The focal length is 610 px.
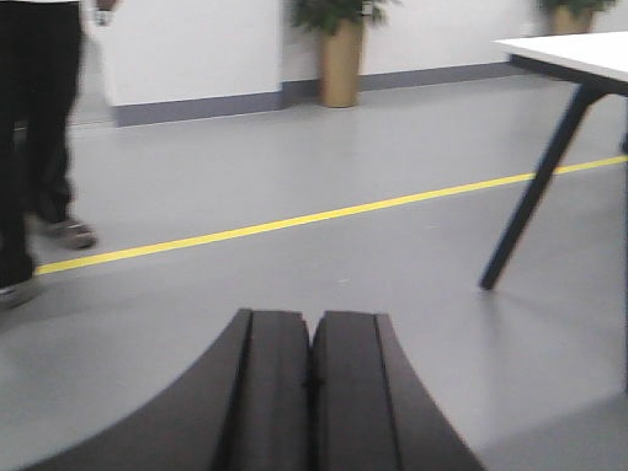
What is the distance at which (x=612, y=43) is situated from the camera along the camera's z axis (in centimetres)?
144.9

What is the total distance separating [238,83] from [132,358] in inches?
87.70

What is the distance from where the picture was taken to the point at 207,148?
2.997 metres

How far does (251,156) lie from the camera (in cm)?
290.8

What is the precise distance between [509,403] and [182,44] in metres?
2.520

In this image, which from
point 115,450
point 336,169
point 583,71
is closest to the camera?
point 115,450

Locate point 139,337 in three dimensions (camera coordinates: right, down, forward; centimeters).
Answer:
(-46.2, 27.1, 161.0)

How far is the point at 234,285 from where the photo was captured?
6.086ft

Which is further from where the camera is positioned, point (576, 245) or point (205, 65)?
point (205, 65)

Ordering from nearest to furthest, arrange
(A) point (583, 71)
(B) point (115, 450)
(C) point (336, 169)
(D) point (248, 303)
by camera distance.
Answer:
(B) point (115, 450) → (A) point (583, 71) → (D) point (248, 303) → (C) point (336, 169)

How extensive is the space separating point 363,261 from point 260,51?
1.857 meters

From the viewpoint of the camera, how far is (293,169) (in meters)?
2.779

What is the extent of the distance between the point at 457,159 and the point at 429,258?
104.8cm

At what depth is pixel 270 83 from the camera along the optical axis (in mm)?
3524

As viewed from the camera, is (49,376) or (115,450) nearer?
(115,450)

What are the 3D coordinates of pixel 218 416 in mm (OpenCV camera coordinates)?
(-14, 26, 86)

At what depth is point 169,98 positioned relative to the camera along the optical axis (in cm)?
326.9

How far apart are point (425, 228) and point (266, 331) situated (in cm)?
220.1

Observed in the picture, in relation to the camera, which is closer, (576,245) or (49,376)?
(49,376)

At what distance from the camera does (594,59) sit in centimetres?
126.3

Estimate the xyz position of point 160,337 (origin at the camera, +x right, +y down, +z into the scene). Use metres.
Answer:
(-0.407, 0.272, 1.613)

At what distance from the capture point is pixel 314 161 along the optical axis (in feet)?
9.429

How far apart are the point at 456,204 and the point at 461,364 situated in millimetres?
1052
